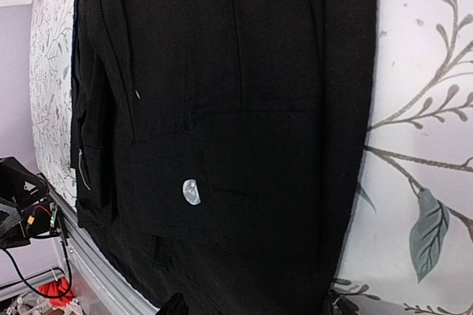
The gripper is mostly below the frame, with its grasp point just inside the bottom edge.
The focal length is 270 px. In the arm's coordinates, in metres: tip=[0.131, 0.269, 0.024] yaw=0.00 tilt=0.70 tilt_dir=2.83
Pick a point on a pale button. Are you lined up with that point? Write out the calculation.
Pale button: pixel (190, 188)
Going straight down, the gripper lands at: (267, 293)
Offset right in the image ≈ -0.040 m
Offset up in the image ≈ 0.038 m
Image right, in the arm's axes = (cos(yaw), sin(yaw)) = (cos(0.00), sin(0.00)) = (1.000, 0.000)
Image up, in the arm's axes = (-sin(yaw), cos(yaw)) = (0.000, 1.000)
Move = offset right · image right + offset up · image up = -0.040 · (1.000, 0.000) + 0.038 · (0.000, 1.000) = (-0.040, 0.038) m
Target = tip + move = (0.131, 0.269) + (-0.040, 0.038) = (0.091, 0.307) m
Length of the move = √((-0.040)² + 0.038²) = 0.055 m
Lined up (within 0.02 m)? 0.055 ≥ 0.02, so no
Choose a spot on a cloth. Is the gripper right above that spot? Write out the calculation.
Cloth: pixel (221, 110)
Going straight down, the gripper lands at: (267, 293)
Offset right in the image ≈ -0.017 m
Offset up in the image ≈ 0.071 m
Image right, in the arm's axes = (cos(yaw), sin(yaw)) = (cos(0.00), sin(0.00)) = (1.000, 0.000)
Image up, in the arm's axes = (-sin(yaw), cos(yaw)) = (0.000, 1.000)
Move = offset right · image right + offset up · image up = -0.017 · (1.000, 0.000) + 0.071 · (0.000, 1.000) = (-0.017, 0.071) m
Target = tip + move = (0.131, 0.269) + (-0.017, 0.071) = (0.114, 0.340) m
Length of the move = √((-0.017)² + 0.071²) = 0.073 m
Lined up (within 0.02 m)? 0.073 ≥ 0.02, so no
